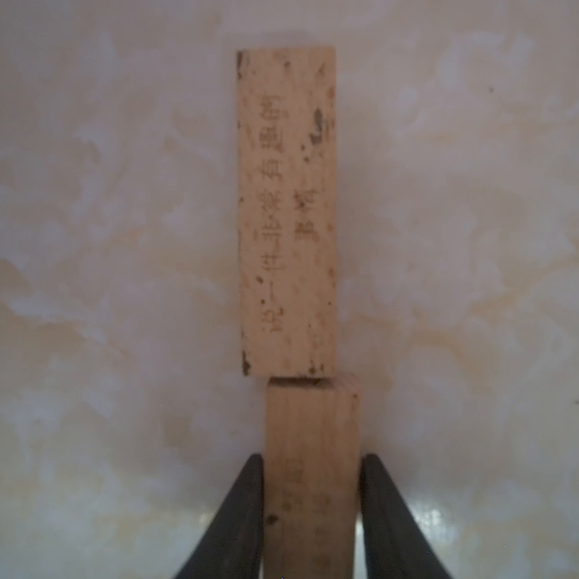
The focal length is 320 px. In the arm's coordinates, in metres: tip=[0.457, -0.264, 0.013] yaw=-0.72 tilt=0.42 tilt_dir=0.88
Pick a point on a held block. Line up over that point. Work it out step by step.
Held block: pixel (313, 426)
Going straight down, the gripper lands at: (313, 470)
Offset right in the picture ≈ 0.001 m
Offset up in the picture ≈ 0.019 m
Picture right, in the arm's axes = (cos(yaw), sin(yaw)) = (cos(-0.72), sin(-0.72)) = (0.752, -0.659)
Picture up, in the arm's axes = (-sin(yaw), cos(yaw)) = (0.659, 0.752)
Move = offset right × picture right + offset up × picture up = 0.001 × (0.752, -0.659) + 0.019 × (0.659, 0.752) = (0.013, 0.014) m
Goal = tip + move = (0.457, -0.264) + (0.013, 0.014) = (0.470, -0.250) m
Length of the move = √(0.013² + 0.014²) = 0.019 m
Lined up before moving (within 0.02 m)? 0.019 < 0.02, so yes
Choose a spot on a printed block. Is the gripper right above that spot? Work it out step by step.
Printed block: pixel (287, 210)
Going straight down, the gripper lands at: (313, 470)
Offset right in the picture ≈ -0.005 m
Offset up in the picture ≈ 0.068 m
Picture right, in the arm's axes = (cos(yaw), sin(yaw)) = (cos(-0.72), sin(-0.72)) = (0.752, -0.659)
Picture up, in the arm's axes = (-sin(yaw), cos(yaw)) = (0.659, 0.752)
Move = offset right × picture right + offset up × picture up = -0.005 × (0.752, -0.659) + 0.068 × (0.659, 0.752) = (0.041, 0.054) m
Goal = tip + move = (0.457, -0.264) + (0.041, 0.054) = (0.498, -0.210) m
Length of the move = √(0.041² + 0.054²) = 0.068 m
Lined up (within 0.02 m)? 0.068 ≥ 0.02, so no
